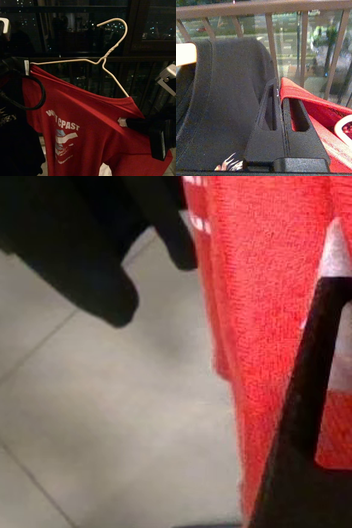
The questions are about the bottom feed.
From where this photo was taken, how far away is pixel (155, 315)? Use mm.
The camera is separated from pixel (155, 315) by 1427 mm.
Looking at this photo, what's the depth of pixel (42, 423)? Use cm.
The depth of pixel (42, 423) is 140.8 cm.
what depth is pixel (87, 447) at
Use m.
From where the picture was taken, pixel (87, 447) is about 1.363 m away.
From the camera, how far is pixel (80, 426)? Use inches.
From the viewpoint of this photo, pixel (80, 426) is 54.5 in away.
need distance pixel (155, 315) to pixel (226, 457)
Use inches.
In the real scene, pixel (155, 315) and pixel (226, 457) are separated by 11.7 in, point to point.
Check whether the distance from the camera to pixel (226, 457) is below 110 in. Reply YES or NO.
YES.
